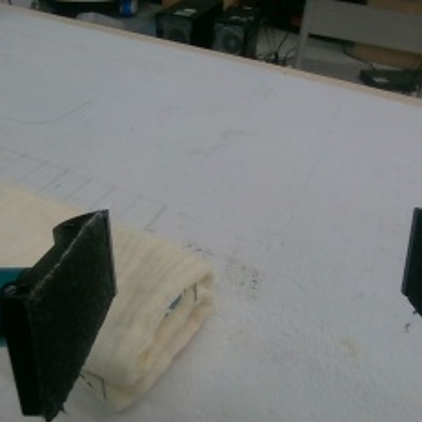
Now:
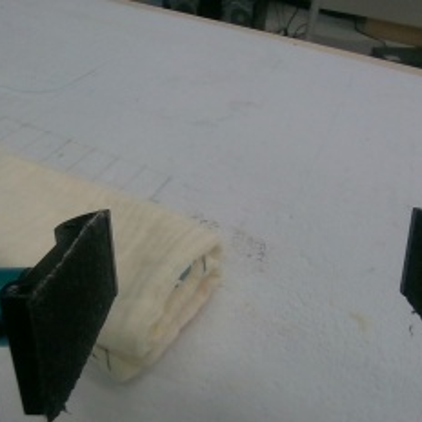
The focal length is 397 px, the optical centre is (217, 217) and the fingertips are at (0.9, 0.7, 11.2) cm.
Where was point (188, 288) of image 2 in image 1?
[178, 317]
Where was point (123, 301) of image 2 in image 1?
[114, 330]
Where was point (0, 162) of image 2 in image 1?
out of view
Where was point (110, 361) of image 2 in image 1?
[105, 390]
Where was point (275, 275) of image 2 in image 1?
[268, 302]
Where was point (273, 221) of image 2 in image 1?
[265, 248]
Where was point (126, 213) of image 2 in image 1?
[121, 242]
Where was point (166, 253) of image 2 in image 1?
[158, 282]
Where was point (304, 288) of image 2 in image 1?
[296, 315]
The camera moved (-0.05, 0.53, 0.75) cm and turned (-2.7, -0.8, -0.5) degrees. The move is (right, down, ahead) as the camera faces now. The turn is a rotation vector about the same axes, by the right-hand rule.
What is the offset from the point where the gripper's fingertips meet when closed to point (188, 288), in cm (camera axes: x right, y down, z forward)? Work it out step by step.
Same point in image 1: (178, 317)
Lens distortion: small
Without the rotation = (178, 317) rotated by (2.7, 0.8, 0.5) degrees = (183, 297)
Shift in y = 297 - 288 = 9 px, too small to triangulate
Depth by eye ~ 16.9 cm
Right of the camera = (x - centre x) * depth / focal length = (188 - 217) * 16.9 / 397 = -1.2 cm
Down from the camera = (y - centre y) * depth / focal length = (288 - 217) * 16.9 / 397 = 3.0 cm
Offset = (right, down, depth) - fingertips = (-1.2, 3.0, 16.9) - (0.9, 0.7, 11.2) = (-2.1, 2.3, 5.7) cm
If I closed now, would that point be between the fingertips? no
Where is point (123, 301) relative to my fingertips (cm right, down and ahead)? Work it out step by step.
Same point in image 1: (114, 330)
Lens distortion: small
Without the rotation = (114, 330) rotated by (2.7, 0.8, 0.5) degrees = (120, 309)
Shift in y = 309 - 301 = 8 px, too small to triangulate
Depth by eye ~ 14.8 cm
Right of the camera = (x - centre x) * depth / focal length = (123 - 217) * 14.8 / 397 = -3.5 cm
Down from the camera = (y - centre y) * depth / focal length = (301 - 217) * 14.8 / 397 = 3.1 cm
Offset = (right, down, depth) - fingertips = (-3.5, 3.1, 14.8) - (0.9, 0.7, 11.2) = (-4.4, 2.4, 3.6) cm
If I closed now, would that point be between the fingertips? no
